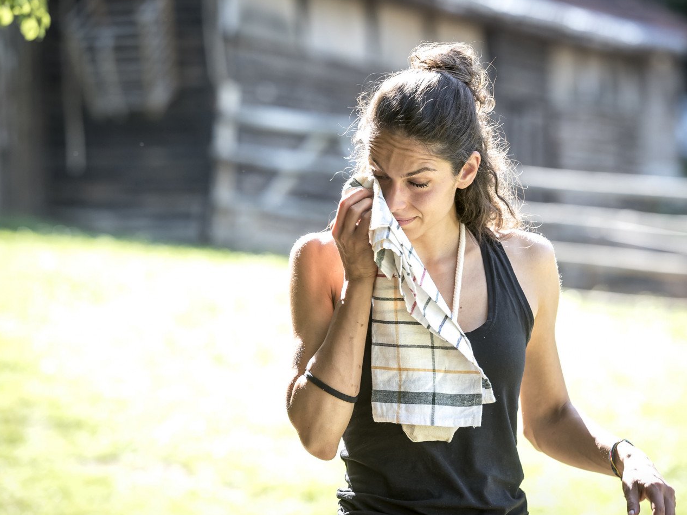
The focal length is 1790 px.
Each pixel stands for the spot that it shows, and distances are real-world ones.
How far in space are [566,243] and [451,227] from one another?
22.7 m

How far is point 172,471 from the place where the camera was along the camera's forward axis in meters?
9.86

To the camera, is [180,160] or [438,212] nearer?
[438,212]

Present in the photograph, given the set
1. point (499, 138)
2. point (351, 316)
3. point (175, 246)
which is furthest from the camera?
point (175, 246)

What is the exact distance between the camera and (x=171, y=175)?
75.8 ft

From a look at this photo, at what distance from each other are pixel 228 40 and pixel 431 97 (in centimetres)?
1783

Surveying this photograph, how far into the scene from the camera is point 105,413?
10.9 m

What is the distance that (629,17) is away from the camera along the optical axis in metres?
37.1

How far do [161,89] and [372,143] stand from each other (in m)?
17.8

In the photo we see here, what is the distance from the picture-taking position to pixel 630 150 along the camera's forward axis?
38.2m

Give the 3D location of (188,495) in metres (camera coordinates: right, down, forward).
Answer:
(-0.81, 1.24, 9.36)

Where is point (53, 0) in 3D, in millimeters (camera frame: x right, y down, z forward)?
(-3863, -3426, 23858)

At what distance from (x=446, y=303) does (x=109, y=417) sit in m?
6.43

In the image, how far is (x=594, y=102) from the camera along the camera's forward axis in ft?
117

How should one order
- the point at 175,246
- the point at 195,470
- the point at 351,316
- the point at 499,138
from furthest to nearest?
1. the point at 175,246
2. the point at 195,470
3. the point at 499,138
4. the point at 351,316

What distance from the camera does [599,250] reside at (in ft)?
85.7

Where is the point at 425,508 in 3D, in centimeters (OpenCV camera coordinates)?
(20, 60, 426)

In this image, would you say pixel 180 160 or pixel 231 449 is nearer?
pixel 231 449

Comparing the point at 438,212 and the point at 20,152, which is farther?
the point at 20,152

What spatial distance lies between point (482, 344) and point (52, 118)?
20530 mm

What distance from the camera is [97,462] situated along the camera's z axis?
32.5ft

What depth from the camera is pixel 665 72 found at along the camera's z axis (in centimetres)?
3898

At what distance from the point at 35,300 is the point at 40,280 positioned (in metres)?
0.82
